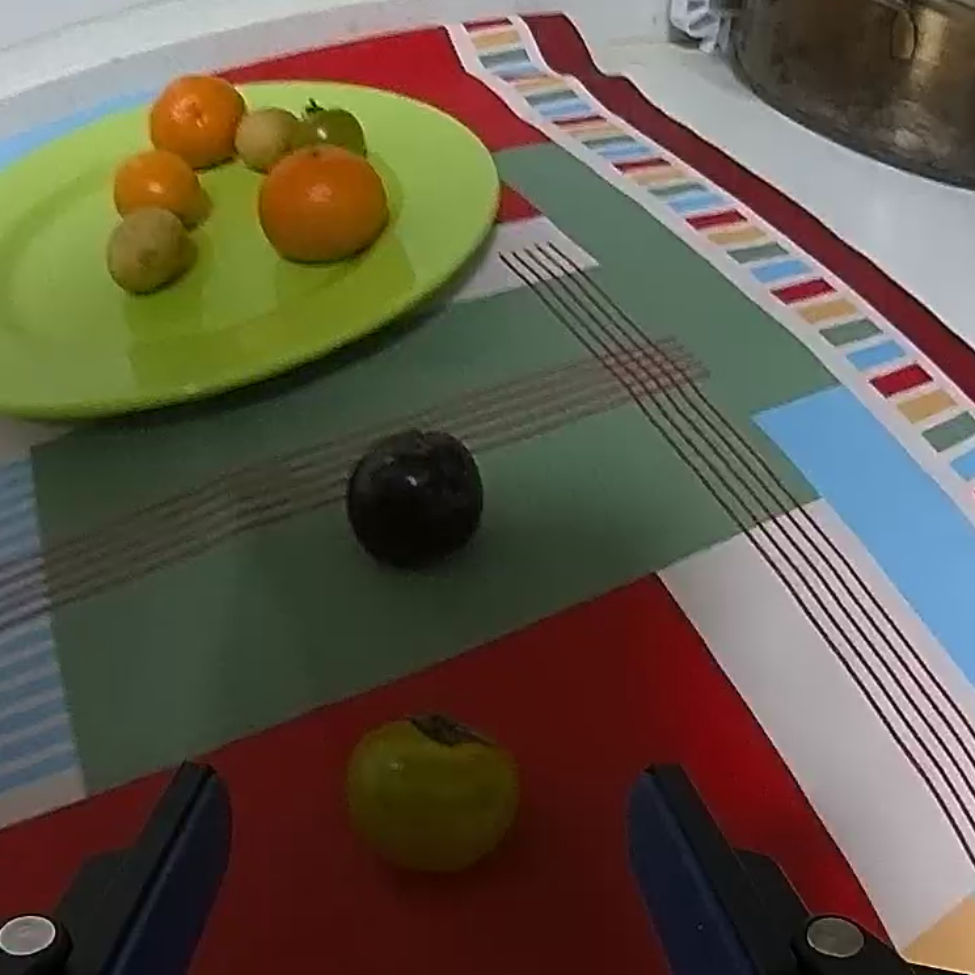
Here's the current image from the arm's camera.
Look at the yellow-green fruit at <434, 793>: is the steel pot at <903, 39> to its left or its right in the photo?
Right

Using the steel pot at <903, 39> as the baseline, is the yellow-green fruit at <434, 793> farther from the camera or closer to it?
Closer

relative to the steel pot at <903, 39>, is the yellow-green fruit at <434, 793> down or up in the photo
Down

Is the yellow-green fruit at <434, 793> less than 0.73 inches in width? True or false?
False

